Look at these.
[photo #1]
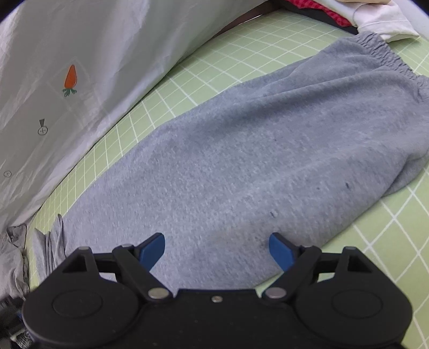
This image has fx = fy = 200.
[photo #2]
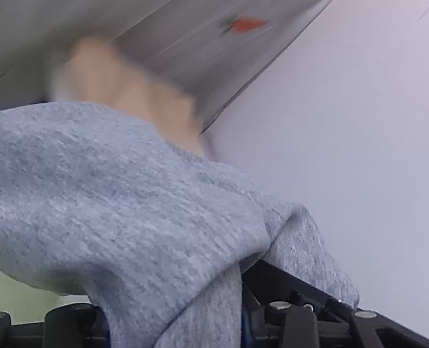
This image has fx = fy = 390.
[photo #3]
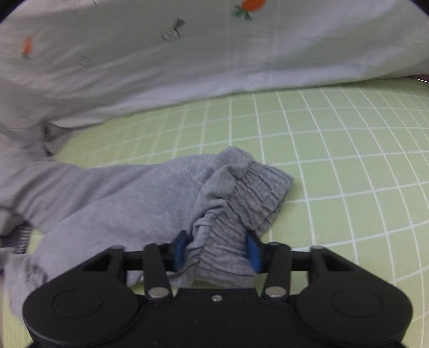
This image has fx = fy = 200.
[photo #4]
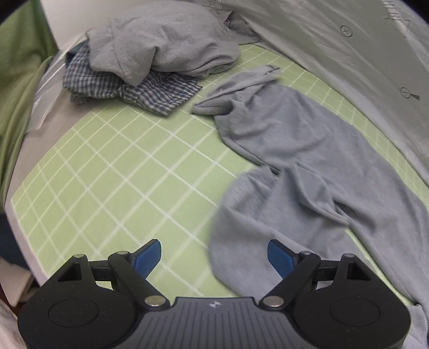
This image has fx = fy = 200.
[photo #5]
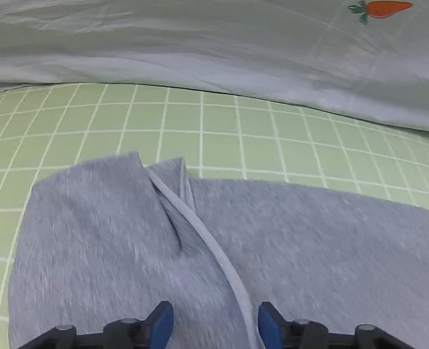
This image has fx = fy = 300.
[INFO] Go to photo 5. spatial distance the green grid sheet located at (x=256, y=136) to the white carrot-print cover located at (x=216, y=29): 13.1 cm.
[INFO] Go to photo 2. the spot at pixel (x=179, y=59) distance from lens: 52.6 cm.
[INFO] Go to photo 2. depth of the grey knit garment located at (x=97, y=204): 10.5 cm.
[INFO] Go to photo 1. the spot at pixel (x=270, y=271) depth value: 15.1 cm.
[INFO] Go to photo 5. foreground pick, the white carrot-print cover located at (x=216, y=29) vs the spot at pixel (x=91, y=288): The spot at pixel (x=91, y=288).
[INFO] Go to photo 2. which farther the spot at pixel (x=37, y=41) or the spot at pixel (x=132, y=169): The spot at pixel (x=37, y=41).
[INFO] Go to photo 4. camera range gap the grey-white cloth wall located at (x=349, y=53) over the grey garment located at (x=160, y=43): 6.1 cm.
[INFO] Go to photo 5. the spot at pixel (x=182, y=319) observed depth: 15.8 cm.
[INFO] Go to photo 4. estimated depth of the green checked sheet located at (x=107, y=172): 24.7 cm.
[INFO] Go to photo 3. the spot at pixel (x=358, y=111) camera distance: 22.4 cm.
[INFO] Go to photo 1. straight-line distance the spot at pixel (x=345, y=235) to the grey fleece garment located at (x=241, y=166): 12.4 cm.
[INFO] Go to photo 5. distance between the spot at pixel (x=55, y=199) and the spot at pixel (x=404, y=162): 37.3 cm.
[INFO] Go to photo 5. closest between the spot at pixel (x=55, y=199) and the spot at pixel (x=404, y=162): The spot at pixel (x=55, y=199).
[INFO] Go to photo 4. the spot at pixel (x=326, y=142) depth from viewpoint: 30.3 cm.
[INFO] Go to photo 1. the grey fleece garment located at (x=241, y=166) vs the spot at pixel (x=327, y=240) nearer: The spot at pixel (x=327, y=240).
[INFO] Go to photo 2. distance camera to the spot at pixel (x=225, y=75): 57.3 cm.
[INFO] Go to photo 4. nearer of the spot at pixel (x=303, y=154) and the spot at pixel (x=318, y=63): The spot at pixel (x=303, y=154).
